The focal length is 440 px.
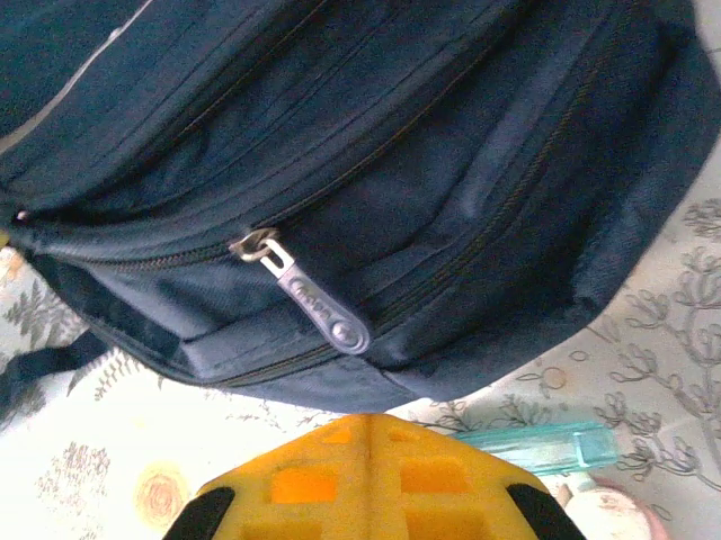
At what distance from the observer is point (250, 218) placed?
4.56 inches

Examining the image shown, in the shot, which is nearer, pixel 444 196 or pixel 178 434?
pixel 444 196

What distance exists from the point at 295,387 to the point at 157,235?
0.065m

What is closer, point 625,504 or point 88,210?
point 88,210

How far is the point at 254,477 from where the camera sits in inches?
2.60

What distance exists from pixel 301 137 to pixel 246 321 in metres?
0.056

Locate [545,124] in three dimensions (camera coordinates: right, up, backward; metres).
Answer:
(0.052, 0.041, -0.124)

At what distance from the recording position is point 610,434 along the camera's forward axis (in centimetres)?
16.0

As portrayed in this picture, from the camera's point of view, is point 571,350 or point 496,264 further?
point 571,350

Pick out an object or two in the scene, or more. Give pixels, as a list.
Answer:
- clear teal tube (541, 447)

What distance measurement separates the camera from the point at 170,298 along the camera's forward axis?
130 mm

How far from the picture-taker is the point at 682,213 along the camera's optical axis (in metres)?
0.180

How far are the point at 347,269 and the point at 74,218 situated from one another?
79mm

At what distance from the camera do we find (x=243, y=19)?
0.112 meters

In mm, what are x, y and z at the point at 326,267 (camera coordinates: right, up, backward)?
(-11, 1, -124)

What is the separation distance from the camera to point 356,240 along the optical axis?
4.99 inches

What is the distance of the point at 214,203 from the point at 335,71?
0.158ft

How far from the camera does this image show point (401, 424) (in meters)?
0.084
